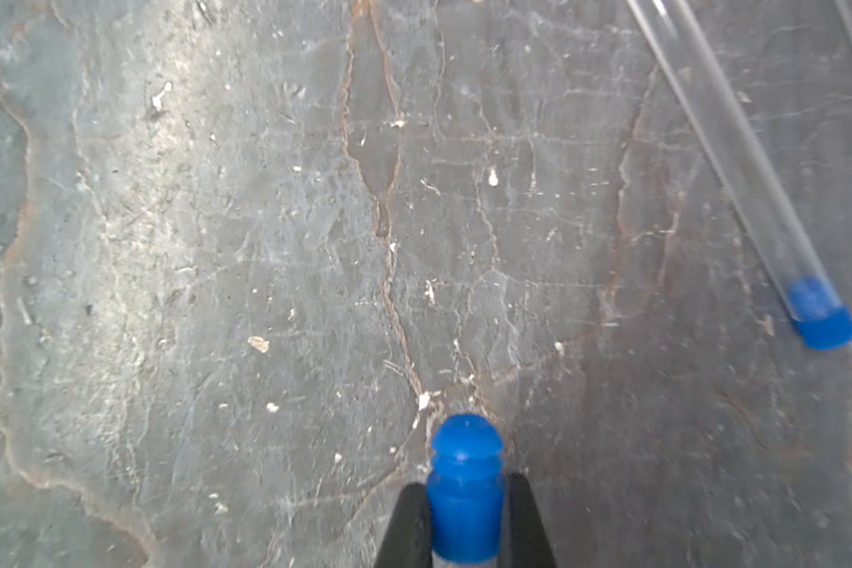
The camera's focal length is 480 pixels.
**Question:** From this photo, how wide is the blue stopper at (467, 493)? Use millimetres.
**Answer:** 15

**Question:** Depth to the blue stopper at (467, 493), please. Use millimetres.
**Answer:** 92

